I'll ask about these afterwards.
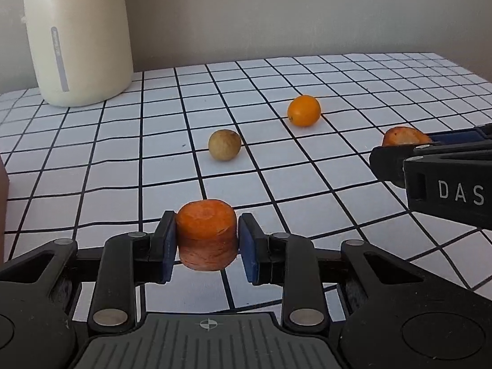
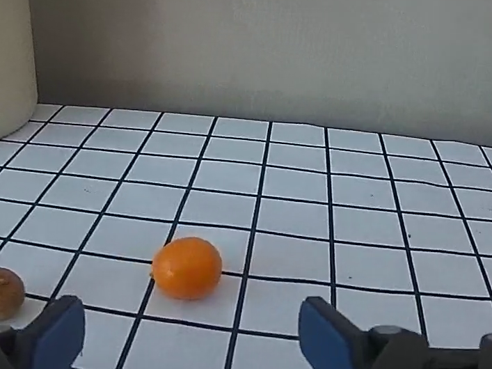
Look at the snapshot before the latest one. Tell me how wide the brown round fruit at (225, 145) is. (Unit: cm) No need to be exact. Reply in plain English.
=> In reality, the brown round fruit at (225, 145) is 3cm wide.
